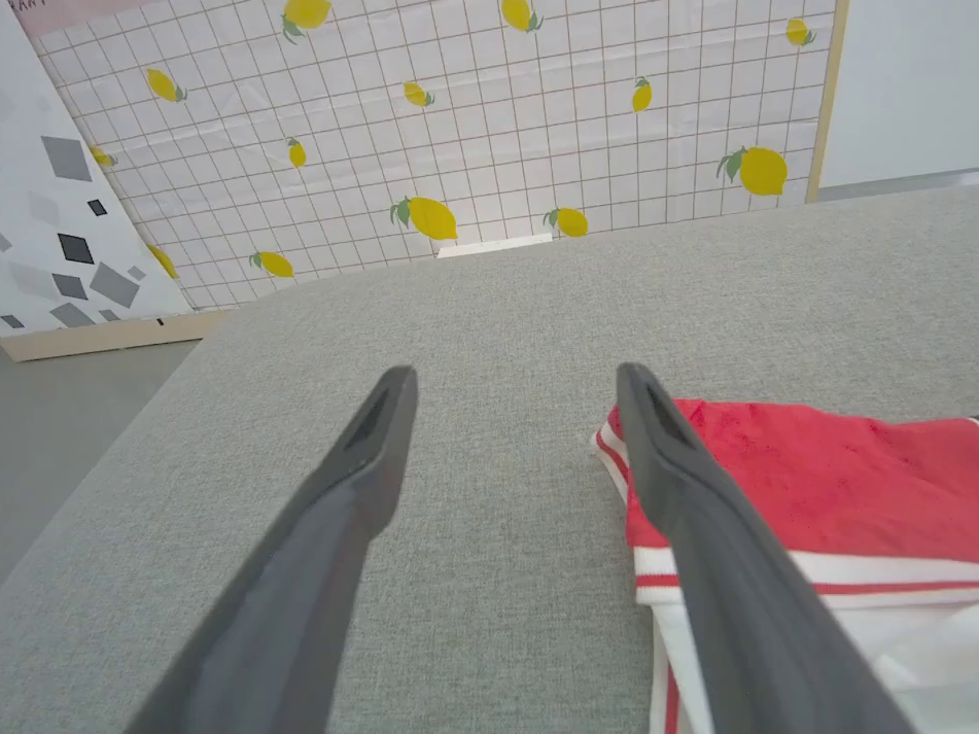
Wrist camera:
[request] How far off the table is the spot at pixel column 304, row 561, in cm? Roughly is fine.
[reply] Measured up from the table, the spot at pixel column 304, row 561 is at 13 cm.
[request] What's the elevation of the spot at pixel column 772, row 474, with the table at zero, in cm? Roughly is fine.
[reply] Measured up from the table, the spot at pixel column 772, row 474 is at 2 cm.
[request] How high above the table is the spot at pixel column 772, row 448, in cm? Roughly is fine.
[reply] The spot at pixel column 772, row 448 is 2 cm above the table.
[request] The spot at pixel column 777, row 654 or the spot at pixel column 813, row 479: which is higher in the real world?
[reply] The one that's higher is the spot at pixel column 777, row 654.
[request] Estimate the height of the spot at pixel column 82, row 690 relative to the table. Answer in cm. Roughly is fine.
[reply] The spot at pixel column 82, row 690 is 0 cm above the table.
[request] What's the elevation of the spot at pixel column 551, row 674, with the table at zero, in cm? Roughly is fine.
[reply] Measured up from the table, the spot at pixel column 551, row 674 is at 0 cm.
